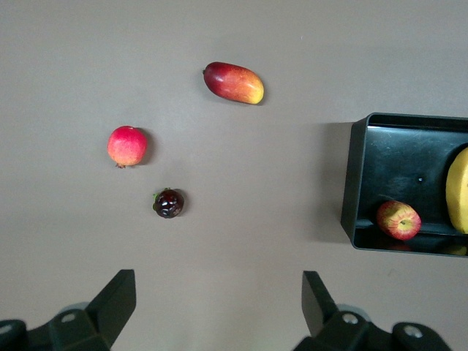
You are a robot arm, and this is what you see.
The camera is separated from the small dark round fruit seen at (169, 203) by 57.3 centimeters.
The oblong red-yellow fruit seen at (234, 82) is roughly 6.4 centimeters across.
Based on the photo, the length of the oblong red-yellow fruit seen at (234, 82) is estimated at 11.9 centimeters.
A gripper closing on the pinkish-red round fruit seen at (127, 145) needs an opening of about 7.0 centimeters.
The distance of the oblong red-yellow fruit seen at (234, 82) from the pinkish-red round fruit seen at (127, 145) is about 23.7 centimeters.
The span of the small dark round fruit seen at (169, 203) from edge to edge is 5.9 centimeters.
